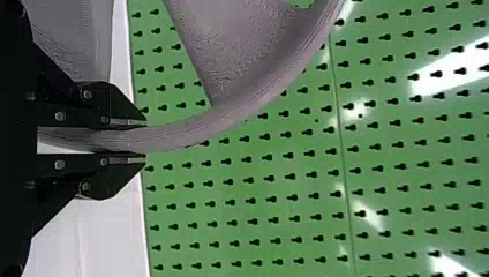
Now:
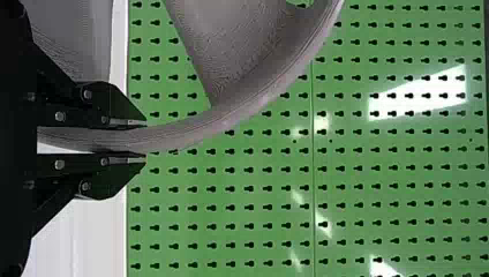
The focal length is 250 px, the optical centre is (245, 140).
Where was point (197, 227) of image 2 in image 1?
[217, 224]
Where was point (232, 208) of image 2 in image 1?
[252, 201]
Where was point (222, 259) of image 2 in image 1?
[246, 257]
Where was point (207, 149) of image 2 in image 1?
[219, 139]
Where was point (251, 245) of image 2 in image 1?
[278, 241]
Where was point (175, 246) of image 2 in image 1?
[196, 245]
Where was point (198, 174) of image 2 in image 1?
[213, 168]
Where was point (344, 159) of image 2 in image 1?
[379, 136]
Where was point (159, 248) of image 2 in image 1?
[180, 248]
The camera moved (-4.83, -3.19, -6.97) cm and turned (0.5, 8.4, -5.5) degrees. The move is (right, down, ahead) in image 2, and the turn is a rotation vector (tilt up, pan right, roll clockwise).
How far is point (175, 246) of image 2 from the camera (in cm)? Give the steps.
Match in image 1: (196, 245)
Lens distortion: small
Without the rotation = (196, 245) rotated by (-0.5, -8.4, 5.5) degrees = (146, 245)
Disparity in x = 146 − 175 = -29 px
Pixels from centre = 146 − 245 = -99 px
Depth = (focal length × move right − pixels from centre × move ahead) ÷ disparity = (250 × (-4.83) − (-99) × (-6.97)) ÷ (-29) = (-1207.5 − 690.03) ÷ (-29) = -1897.53 ÷ (-29) = 65.4 cm
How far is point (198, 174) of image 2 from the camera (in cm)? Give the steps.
Match in image 1: (213, 168)
Lens distortion: small
Without the rotation = (213, 168) rotated by (-0.5, -8.4, 5.5) degrees = (172, 166)
Disparity in x = 172 − 198 = -26 px
Pixels from centre = 172 − 245 = -73 px
Depth = (focal length × move right − pixels from centre × move ahead) ÷ disparity = (250 × (-4.83) − (-73) × (-6.97)) ÷ (-26) = (-1207.5 − 508.81) ÷ (-26) = -1716.31 ÷ (-26) = 66.0 cm
